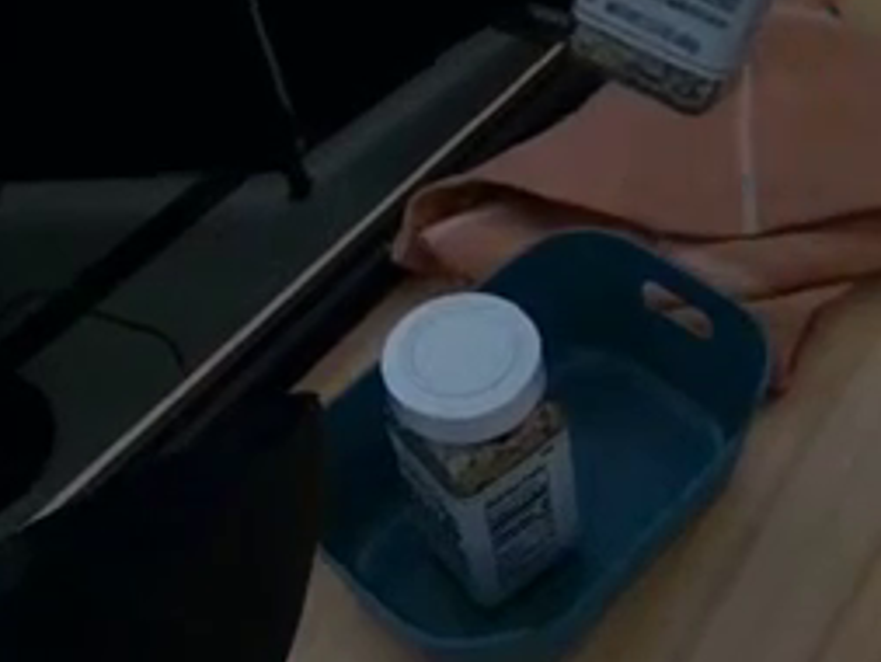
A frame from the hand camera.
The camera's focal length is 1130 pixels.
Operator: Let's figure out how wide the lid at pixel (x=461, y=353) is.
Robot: 1.7 inches.
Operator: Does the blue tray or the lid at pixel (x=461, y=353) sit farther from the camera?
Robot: The blue tray.
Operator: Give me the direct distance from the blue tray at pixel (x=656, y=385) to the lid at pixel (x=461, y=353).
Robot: 5.3 inches.
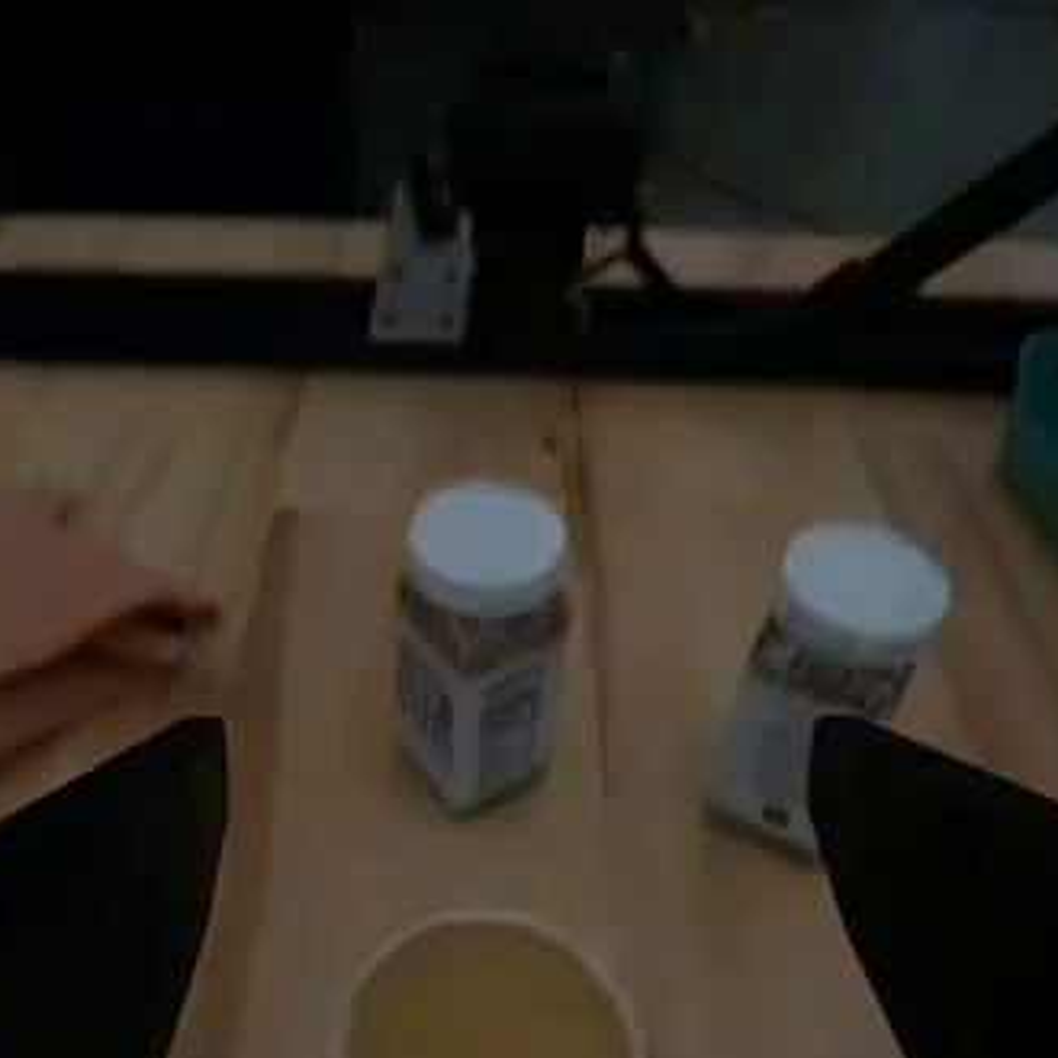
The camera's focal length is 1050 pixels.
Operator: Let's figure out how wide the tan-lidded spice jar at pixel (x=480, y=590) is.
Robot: 1.9 inches.
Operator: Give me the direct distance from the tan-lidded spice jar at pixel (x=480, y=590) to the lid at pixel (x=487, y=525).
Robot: 0.9 inches.
